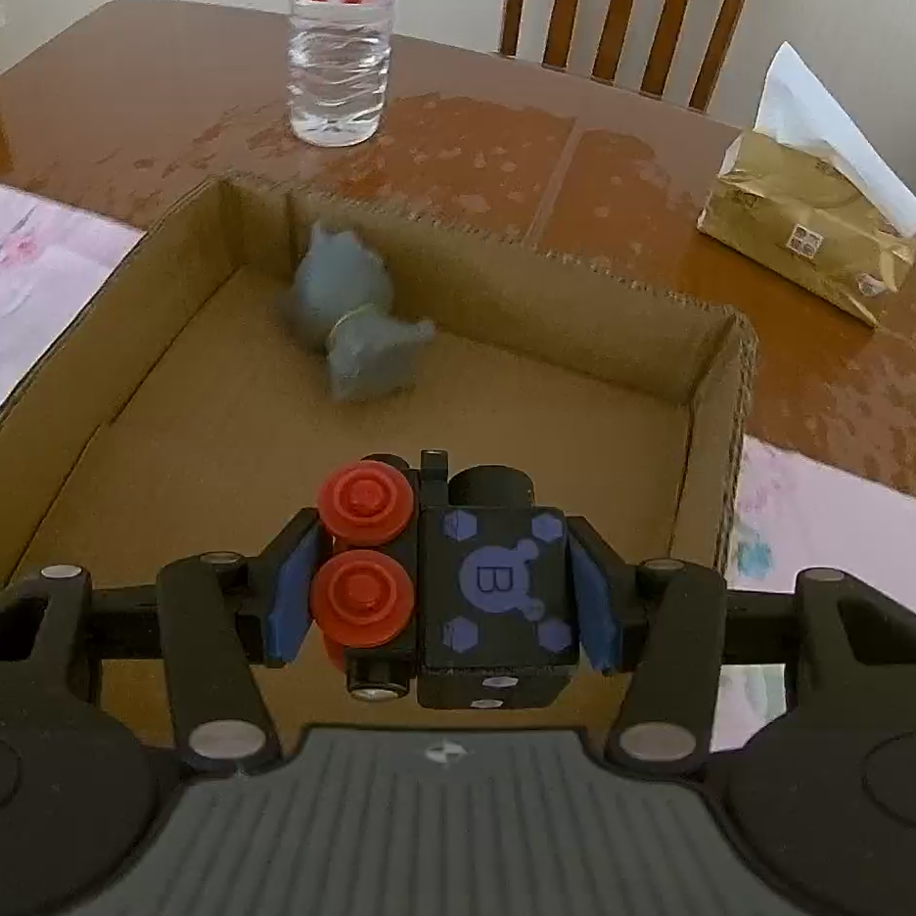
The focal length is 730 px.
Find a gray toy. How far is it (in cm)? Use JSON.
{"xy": [341, 296], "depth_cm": 30.5}
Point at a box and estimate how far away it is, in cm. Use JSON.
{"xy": [172, 429], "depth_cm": 30.1}
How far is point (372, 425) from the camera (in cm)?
31.5
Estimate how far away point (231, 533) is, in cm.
27.4
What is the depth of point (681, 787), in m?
0.050
